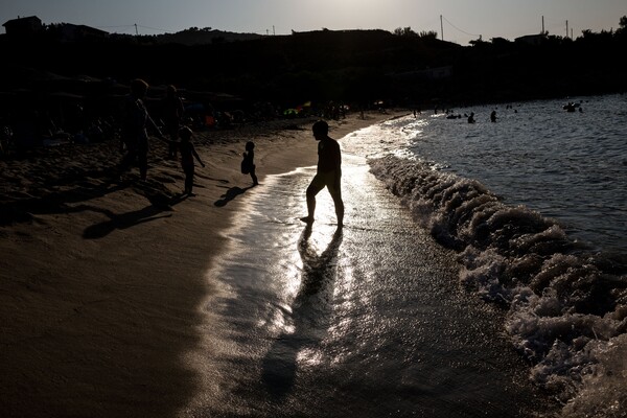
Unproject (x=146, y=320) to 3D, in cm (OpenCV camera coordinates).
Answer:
(-124, 83, 347)

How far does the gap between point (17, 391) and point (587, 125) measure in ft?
96.0

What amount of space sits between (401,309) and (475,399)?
1.27 m

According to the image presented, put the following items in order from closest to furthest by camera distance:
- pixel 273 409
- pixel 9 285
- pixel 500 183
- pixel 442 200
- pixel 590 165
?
pixel 273 409 < pixel 9 285 < pixel 442 200 < pixel 500 183 < pixel 590 165

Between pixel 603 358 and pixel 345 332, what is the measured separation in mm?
1665

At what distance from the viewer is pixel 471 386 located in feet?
9.14

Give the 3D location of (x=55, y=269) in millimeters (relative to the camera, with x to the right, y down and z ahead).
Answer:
(-2290, 534, 4145)

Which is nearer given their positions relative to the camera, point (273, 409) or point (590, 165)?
point (273, 409)

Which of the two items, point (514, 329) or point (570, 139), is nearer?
point (514, 329)

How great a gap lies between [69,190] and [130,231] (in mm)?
1797

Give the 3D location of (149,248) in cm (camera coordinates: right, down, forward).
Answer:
(-181, 43, 516)

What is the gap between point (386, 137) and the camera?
26.1 metres

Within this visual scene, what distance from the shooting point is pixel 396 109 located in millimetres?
66625

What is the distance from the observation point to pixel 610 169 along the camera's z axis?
1151 cm

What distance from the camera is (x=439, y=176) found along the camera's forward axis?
1031 centimetres

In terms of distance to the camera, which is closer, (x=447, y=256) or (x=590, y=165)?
(x=447, y=256)

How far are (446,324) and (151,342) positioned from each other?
2.19 meters

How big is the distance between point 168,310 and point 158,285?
54cm

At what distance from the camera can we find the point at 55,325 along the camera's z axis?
3.18 meters

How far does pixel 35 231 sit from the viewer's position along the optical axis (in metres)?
4.88

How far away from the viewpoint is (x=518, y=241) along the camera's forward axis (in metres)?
5.24

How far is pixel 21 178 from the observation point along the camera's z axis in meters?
7.28

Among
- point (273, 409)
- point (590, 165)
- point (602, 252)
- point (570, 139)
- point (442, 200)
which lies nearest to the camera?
point (273, 409)
